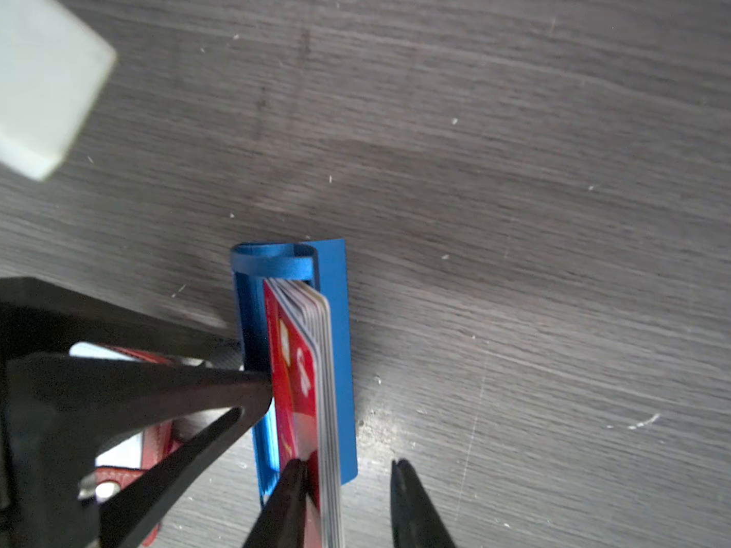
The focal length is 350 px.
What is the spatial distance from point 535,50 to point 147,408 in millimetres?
162

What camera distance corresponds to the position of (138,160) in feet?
0.480

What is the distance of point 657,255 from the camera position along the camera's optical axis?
12.9 cm

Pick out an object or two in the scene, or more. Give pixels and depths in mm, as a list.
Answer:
- blue rack (334, 276): 112 mm
- red card (288, 427): 107 mm
- credit cards (327, 373): 87 mm

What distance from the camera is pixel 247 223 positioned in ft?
0.478

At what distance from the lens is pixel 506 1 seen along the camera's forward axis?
0.395 ft

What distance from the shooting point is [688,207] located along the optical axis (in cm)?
12.5

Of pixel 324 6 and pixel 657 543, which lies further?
pixel 657 543

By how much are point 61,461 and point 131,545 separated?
4.2 cm

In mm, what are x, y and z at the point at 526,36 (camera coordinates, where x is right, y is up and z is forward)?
(55, 77, 122)

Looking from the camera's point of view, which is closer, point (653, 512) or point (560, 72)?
point (560, 72)

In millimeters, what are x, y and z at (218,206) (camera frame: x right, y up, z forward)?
(-63, 27, 146)

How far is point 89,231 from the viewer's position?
0.155 meters

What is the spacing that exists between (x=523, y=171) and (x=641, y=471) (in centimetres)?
12.6

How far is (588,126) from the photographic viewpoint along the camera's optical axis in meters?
0.124

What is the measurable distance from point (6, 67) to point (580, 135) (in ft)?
0.501

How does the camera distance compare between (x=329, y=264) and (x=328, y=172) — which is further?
(x=328, y=172)

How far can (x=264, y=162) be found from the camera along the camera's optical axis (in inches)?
5.52
